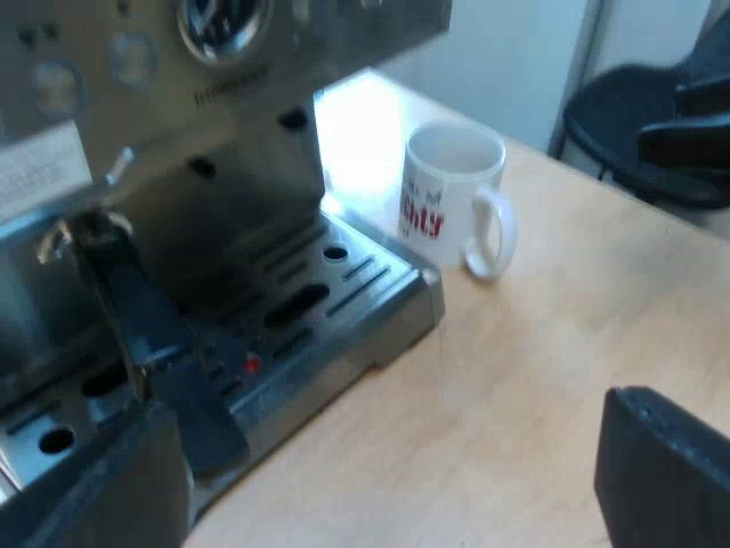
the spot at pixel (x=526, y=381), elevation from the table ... 0 cm
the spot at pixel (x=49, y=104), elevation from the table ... 27 cm
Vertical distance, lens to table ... 40 cm
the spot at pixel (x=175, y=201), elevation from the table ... 12 cm
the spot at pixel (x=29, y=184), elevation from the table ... 25 cm
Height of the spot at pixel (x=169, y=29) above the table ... 28 cm
